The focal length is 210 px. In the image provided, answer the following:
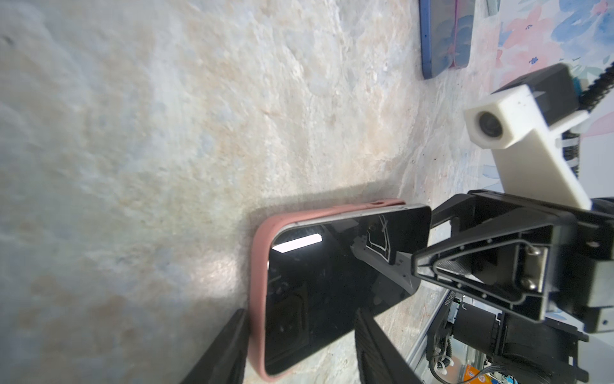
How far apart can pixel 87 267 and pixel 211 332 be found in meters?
0.049

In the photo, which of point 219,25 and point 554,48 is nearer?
point 219,25

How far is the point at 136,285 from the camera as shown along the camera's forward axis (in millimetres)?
68

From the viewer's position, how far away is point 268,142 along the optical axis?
96mm

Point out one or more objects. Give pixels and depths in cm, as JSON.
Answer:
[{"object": "phone case", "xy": [257, 265], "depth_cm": 9.1}]

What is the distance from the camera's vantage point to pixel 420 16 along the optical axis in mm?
184

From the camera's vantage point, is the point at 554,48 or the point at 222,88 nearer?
the point at 222,88

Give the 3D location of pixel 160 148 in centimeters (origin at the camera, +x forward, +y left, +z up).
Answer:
(6.9, 4.5, 1.5)

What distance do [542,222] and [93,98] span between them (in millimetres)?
213

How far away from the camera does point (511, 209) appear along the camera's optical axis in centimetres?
15.4

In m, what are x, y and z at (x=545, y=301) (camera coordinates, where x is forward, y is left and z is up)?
(0.133, -0.152, -0.060)

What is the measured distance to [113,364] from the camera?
0.219 ft

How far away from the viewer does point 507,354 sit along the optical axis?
30.8 centimetres

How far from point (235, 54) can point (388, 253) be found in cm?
13.9

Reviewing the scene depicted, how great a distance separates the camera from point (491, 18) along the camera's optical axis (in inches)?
14.82

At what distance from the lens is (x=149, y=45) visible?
0.210ft

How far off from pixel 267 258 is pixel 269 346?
0.039 meters
